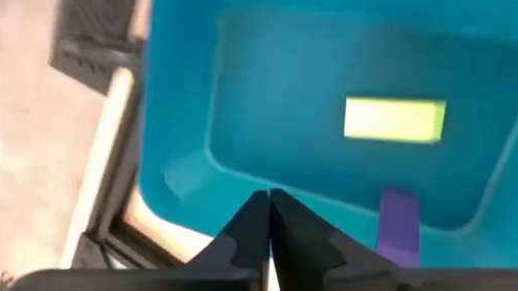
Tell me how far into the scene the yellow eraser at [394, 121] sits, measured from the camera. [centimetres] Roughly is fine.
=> 18 centimetres
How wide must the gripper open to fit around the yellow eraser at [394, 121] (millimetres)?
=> 23 millimetres
